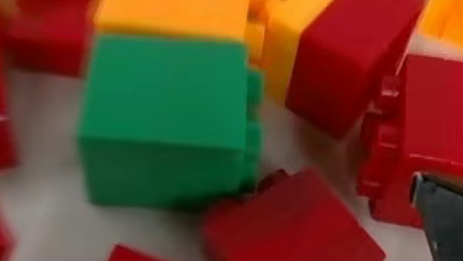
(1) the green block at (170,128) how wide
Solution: Probably around 3.9 cm.
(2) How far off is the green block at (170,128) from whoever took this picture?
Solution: Roughly 14.3 cm from the viewpoint.
